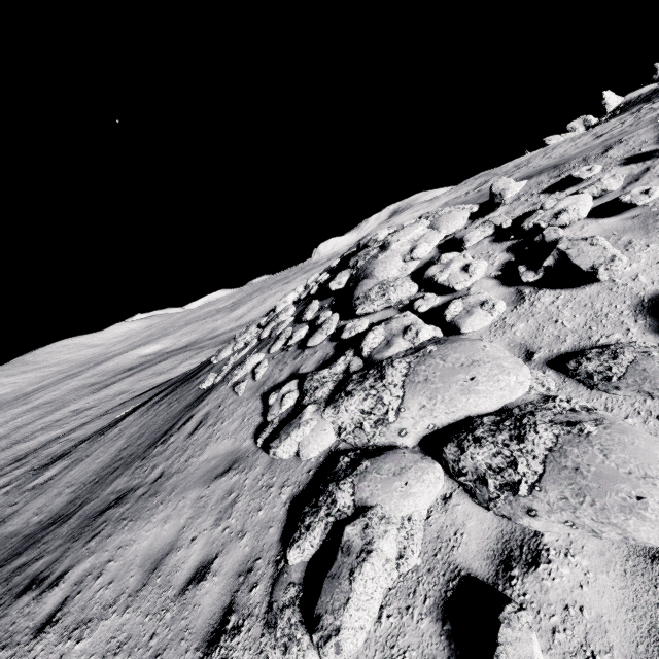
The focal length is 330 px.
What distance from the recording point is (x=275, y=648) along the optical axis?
320 centimetres

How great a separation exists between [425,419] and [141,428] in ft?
45.2

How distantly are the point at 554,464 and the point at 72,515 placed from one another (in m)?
12.0

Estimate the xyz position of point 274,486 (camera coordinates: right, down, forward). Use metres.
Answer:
(-0.86, 2.45, 5.14)

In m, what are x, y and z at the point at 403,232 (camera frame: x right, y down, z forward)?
(2.02, -2.67, 9.05)

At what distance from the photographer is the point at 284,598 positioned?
11.5 feet

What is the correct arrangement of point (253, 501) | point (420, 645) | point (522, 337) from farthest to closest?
point (253, 501)
point (522, 337)
point (420, 645)

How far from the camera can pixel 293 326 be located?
10812mm

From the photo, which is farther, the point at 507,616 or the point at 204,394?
the point at 204,394

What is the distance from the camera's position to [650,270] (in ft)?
14.3

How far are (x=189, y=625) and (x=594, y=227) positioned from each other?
8.47 m

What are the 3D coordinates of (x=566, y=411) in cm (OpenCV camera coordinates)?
(240, 83, 333)

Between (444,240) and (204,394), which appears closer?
(444,240)

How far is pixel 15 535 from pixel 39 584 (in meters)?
7.09

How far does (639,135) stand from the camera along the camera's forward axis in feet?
24.8

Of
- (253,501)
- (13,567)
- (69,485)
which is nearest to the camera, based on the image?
(253,501)

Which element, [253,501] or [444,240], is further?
[444,240]

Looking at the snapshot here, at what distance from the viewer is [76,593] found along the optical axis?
569 centimetres

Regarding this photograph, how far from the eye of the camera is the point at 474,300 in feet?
18.1

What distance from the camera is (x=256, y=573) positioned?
400cm

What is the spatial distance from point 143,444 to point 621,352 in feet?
42.4

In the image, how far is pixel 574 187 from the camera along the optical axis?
723cm

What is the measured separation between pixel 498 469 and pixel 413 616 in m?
1.50
